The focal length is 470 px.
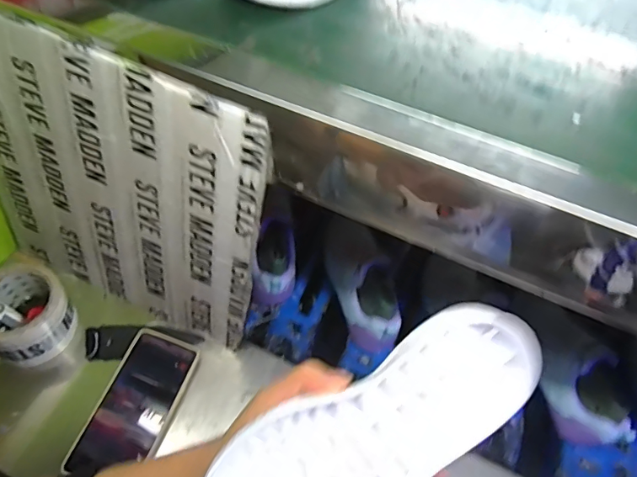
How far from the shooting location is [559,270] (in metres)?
0.837

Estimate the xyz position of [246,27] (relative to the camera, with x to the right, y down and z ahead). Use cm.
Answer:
(-6.5, -18.9, 41.5)

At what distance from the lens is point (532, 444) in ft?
1.973

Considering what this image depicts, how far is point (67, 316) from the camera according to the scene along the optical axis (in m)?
0.551

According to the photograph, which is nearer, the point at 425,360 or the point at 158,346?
the point at 425,360

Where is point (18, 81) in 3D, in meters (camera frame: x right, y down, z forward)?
(-0.282, -0.148, 0.425)

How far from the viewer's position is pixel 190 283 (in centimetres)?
52.4

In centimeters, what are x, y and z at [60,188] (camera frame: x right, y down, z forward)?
(-28.6, -5.6, 50.5)

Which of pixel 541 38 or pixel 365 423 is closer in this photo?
pixel 365 423

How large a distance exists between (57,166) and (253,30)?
0.828 feet

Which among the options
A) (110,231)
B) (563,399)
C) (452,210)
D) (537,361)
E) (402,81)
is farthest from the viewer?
(452,210)

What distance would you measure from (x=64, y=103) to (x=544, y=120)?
0.413 metres

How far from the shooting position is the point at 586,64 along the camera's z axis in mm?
433

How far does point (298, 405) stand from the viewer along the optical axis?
29.5 cm

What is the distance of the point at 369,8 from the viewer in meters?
0.453

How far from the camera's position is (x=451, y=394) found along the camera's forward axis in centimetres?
29.4

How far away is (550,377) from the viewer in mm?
604

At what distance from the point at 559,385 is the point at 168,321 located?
48.7 cm

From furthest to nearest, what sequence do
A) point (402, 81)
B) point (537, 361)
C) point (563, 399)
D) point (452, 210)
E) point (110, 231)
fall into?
point (452, 210) → point (563, 399) → point (110, 231) → point (402, 81) → point (537, 361)

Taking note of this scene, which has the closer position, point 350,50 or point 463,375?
point 463,375

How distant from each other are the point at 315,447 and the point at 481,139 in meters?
0.234

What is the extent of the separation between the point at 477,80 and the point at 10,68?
418mm

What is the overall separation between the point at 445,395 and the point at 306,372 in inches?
3.38
